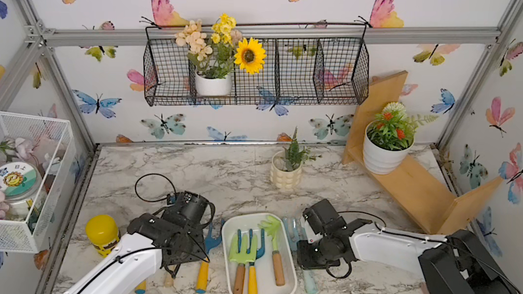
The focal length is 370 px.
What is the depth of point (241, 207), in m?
1.079
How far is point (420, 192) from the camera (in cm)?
101.9
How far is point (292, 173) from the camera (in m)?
1.064
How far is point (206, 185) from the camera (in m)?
1.137
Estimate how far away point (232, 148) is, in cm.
123.8
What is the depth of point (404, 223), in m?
1.043
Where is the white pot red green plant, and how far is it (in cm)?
(386, 143), 96.7 cm
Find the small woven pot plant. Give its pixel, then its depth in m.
(286, 165), 1.044 m
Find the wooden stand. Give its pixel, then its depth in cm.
(418, 189), 103.3 cm
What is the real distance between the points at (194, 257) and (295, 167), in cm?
44.6
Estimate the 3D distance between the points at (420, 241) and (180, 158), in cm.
81.7
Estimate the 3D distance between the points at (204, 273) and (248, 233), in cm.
16.1
